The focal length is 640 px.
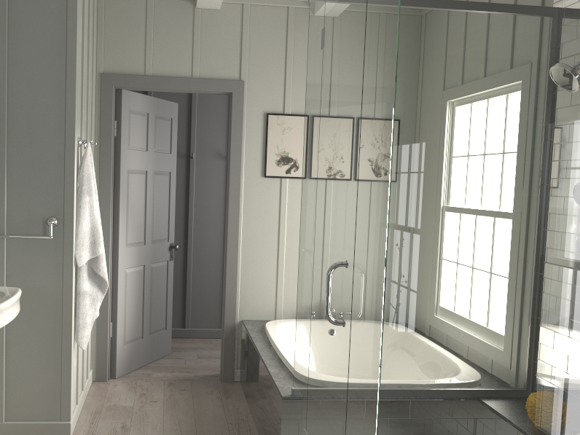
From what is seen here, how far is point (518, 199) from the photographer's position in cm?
193

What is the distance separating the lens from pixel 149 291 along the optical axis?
4.98 metres

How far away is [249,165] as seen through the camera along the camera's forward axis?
4.66 m

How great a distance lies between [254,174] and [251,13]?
114cm

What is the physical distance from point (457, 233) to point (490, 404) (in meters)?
0.52

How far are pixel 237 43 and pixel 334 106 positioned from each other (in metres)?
2.32

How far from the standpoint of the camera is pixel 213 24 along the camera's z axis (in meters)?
4.55

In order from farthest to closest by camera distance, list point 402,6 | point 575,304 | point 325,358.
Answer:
point 325,358
point 575,304
point 402,6

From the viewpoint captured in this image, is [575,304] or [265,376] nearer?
[575,304]

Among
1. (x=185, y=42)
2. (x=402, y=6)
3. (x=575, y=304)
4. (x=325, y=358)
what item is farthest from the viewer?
(x=185, y=42)

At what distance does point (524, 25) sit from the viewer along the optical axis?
190 centimetres

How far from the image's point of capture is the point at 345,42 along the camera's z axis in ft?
7.77

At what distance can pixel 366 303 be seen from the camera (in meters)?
2.02

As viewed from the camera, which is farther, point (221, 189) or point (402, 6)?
point (221, 189)

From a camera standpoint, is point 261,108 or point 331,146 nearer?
point 331,146

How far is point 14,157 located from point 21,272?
0.63 metres

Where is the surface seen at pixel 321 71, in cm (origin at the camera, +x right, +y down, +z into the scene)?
(13, -61, 271)

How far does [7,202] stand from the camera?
3.40 metres

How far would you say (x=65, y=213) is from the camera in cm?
345

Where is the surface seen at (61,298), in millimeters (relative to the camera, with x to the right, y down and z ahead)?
(-1269, 449, 3481)

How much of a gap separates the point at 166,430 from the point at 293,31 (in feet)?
9.34

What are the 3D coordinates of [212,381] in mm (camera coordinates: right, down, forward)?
(-574, 1210, 4700)

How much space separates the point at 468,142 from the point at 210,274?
4.33 metres
